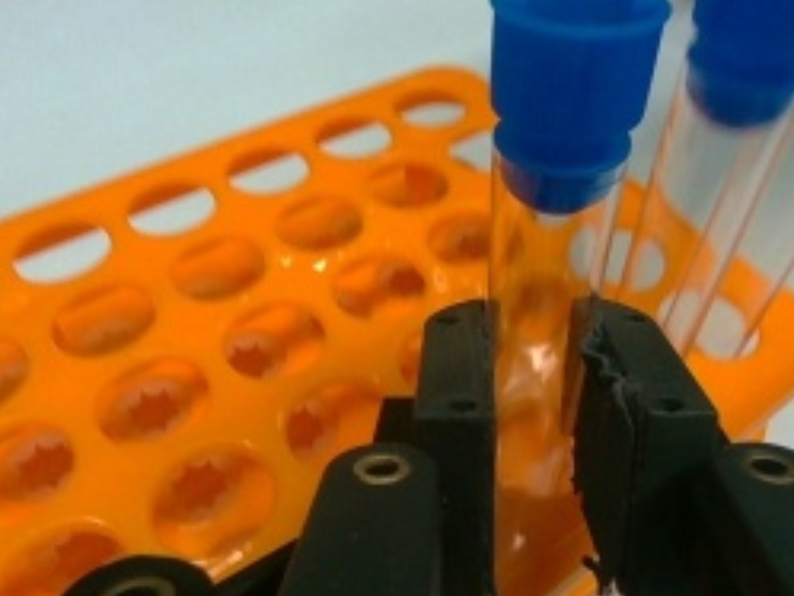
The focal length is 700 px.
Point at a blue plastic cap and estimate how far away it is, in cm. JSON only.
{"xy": [578, 20], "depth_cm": 5.3}
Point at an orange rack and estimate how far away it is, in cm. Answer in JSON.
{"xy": [90, 380], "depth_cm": 11.6}
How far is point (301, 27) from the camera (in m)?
0.298
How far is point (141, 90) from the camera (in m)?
0.262
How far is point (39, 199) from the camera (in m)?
0.220
